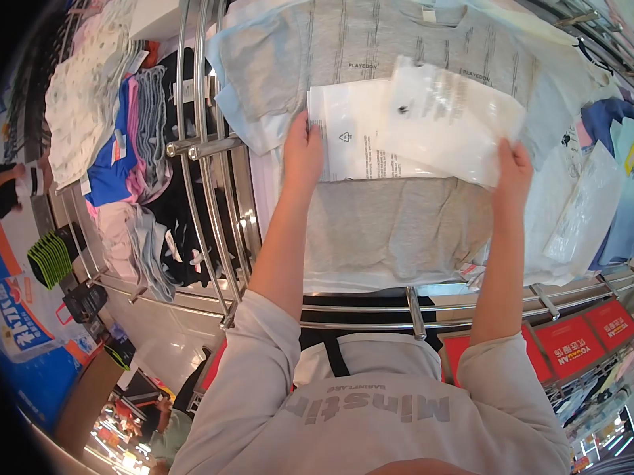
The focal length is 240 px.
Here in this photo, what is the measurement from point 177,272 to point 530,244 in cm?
83.5

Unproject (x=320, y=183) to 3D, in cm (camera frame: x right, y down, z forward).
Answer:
(0.6, -10.2, 44.9)

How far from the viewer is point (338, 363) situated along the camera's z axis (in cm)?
45.9

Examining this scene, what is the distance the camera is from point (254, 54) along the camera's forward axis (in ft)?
1.049

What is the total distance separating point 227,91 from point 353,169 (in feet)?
0.898

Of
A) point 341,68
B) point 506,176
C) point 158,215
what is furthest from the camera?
point 158,215

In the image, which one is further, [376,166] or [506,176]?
[376,166]

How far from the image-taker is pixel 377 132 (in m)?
0.380

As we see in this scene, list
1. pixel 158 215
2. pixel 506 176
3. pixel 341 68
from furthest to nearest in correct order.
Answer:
pixel 158 215 → pixel 341 68 → pixel 506 176

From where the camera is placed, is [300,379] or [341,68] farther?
[300,379]

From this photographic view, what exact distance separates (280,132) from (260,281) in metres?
0.257

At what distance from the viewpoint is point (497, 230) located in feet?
1.006

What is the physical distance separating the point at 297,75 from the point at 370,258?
0.389 meters

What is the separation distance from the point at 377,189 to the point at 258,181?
0.241m

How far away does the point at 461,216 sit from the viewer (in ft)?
1.335

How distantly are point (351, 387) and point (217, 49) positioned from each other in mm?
570

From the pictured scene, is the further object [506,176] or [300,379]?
[300,379]

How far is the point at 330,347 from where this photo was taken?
0.502 m

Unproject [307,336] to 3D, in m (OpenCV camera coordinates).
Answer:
(-0.027, 0.245, 0.569)

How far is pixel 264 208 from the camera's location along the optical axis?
510 mm

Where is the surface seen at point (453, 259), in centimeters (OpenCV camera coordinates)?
(28.4, 4.9, 45.3)

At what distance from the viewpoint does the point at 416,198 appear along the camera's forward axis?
0.436 metres

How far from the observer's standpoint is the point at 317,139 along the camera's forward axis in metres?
0.375
